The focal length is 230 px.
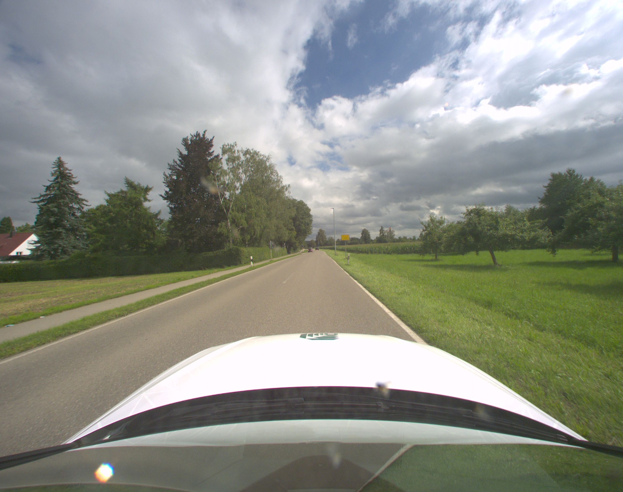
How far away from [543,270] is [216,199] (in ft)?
127

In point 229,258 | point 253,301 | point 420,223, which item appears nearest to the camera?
point 253,301

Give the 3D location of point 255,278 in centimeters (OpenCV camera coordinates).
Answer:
(-296, 166, 1149)

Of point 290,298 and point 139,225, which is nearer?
point 290,298

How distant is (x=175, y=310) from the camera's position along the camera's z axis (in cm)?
606

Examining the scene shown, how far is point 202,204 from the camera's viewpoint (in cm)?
3080

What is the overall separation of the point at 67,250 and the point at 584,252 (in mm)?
80471

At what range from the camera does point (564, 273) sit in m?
13.3

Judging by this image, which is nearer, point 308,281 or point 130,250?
point 308,281

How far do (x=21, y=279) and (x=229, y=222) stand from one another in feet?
112

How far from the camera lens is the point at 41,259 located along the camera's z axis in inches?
1680

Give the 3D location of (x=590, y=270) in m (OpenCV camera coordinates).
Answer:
(16.71, 1.58, 14.18)

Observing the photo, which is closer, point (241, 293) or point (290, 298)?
point (290, 298)

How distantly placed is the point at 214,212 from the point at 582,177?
216ft

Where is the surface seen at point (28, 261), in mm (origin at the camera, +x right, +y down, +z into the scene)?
(-54555, 3071, 44190)

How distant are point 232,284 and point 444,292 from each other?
8178 millimetres

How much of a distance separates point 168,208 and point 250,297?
37.0 metres

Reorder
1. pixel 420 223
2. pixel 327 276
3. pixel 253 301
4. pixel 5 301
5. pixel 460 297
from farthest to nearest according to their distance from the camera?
pixel 420 223 > pixel 5 301 > pixel 327 276 > pixel 460 297 > pixel 253 301

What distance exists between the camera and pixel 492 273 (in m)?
13.6

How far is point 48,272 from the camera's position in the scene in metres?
35.3

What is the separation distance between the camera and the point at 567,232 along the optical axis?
20.0m

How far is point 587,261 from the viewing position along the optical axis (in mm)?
19771

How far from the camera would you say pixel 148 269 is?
32.8 metres
